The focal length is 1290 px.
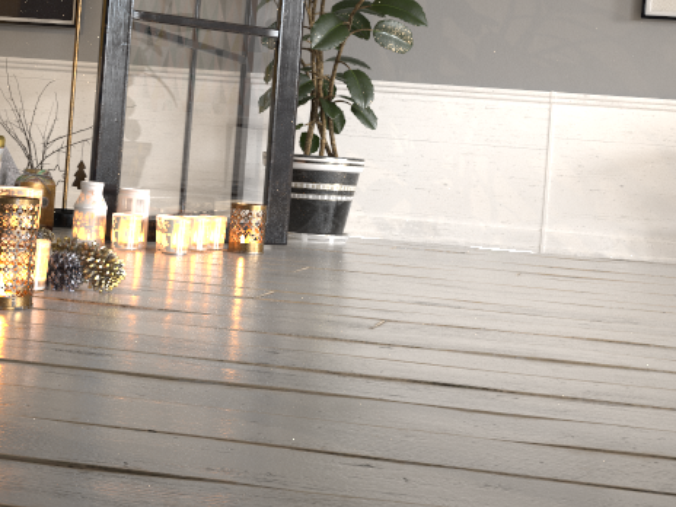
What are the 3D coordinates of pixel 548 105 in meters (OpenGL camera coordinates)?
(0.78, 0.55, -4.75)

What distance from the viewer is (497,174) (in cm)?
481

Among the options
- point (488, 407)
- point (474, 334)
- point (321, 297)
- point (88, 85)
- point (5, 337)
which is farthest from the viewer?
point (88, 85)

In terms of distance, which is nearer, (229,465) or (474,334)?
(229,465)

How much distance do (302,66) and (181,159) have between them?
4.15ft

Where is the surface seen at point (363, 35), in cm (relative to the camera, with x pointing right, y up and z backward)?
(9, 79, -465)

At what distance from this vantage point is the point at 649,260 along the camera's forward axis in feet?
15.4

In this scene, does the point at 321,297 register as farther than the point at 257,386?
Yes

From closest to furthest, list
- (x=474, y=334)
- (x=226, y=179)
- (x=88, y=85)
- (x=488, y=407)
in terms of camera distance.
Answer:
1. (x=488, y=407)
2. (x=474, y=334)
3. (x=226, y=179)
4. (x=88, y=85)

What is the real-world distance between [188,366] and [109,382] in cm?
16

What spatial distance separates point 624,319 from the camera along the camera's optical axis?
272cm

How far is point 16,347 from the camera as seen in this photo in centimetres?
184

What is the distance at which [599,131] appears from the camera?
15.5 feet

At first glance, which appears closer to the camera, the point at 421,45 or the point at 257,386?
the point at 257,386

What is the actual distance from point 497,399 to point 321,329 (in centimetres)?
58

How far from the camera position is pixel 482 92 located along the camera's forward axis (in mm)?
4780

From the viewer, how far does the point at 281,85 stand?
3.94 metres

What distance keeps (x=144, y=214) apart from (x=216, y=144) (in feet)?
1.25

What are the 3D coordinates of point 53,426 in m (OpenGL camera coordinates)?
(-0.29, -0.18, -1.36)

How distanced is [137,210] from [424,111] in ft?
5.25

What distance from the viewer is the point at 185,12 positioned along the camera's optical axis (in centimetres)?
376

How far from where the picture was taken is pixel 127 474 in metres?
1.20

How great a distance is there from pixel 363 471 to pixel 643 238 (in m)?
3.62
